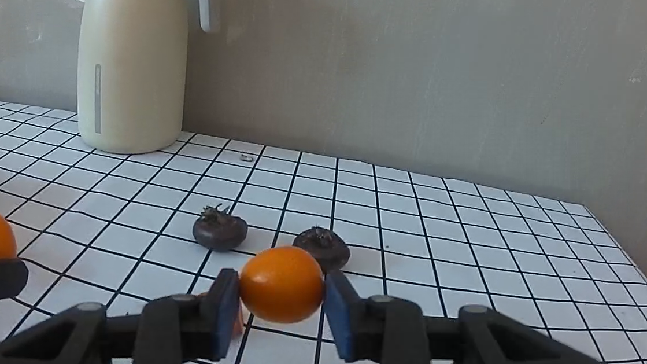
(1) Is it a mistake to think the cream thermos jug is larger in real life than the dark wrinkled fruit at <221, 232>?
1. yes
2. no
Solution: 2
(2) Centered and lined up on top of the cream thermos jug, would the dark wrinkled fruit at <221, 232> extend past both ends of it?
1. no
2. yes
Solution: 1
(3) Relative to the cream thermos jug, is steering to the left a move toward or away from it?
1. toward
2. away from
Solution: 1
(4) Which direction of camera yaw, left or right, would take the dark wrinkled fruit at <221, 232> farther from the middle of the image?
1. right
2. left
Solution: 1
